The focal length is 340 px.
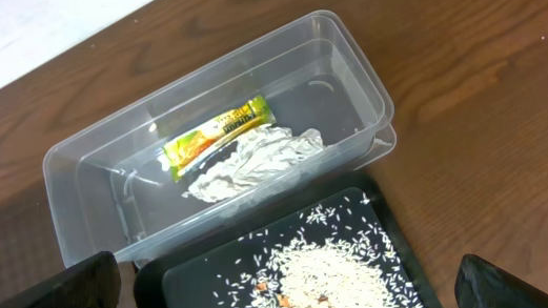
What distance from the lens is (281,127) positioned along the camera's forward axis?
0.387 metres

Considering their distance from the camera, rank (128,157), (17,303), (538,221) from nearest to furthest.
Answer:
(17,303)
(538,221)
(128,157)

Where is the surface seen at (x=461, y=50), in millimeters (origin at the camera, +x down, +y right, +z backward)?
(-119, 216, -387)

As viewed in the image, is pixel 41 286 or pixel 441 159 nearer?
pixel 41 286

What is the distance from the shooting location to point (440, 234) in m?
0.338

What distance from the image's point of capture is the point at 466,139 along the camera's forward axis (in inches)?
14.12

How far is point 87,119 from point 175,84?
0.204 metres

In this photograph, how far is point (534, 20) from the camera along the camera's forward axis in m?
0.380

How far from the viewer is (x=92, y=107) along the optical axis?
0.470m

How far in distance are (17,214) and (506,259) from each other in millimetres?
572

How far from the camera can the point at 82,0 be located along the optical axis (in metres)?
0.456

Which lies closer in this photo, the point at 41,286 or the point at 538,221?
the point at 41,286

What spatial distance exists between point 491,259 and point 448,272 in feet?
0.142

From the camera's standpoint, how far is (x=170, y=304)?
1.222 feet

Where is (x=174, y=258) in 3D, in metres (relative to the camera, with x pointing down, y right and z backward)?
(0.116, -0.111, -0.380)

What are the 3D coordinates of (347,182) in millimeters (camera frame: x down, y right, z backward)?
(31, 79, -366)

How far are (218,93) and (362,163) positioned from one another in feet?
0.568

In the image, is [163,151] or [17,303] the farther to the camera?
[163,151]

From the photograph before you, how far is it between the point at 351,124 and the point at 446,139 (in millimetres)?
102

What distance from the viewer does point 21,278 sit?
16.52 inches

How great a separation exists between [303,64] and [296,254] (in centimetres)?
20.7

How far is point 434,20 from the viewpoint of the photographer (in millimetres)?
404

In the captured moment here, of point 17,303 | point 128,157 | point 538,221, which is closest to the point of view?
point 17,303
